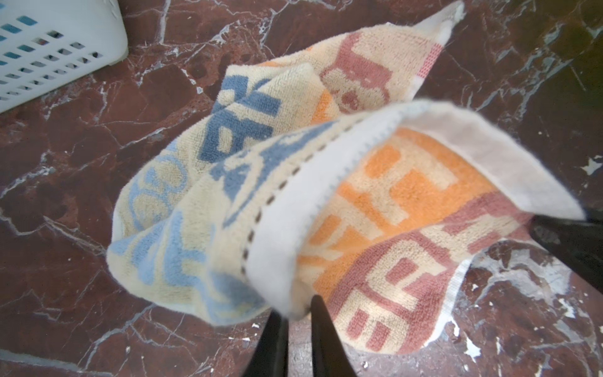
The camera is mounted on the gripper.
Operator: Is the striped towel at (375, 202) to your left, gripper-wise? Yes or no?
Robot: No.
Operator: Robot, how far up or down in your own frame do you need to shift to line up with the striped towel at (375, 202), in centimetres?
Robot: 3.7 cm up.
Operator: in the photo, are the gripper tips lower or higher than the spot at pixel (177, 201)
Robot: Lower.
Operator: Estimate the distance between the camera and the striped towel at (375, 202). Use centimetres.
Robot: 10.1 cm.
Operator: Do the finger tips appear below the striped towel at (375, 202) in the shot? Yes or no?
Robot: Yes.
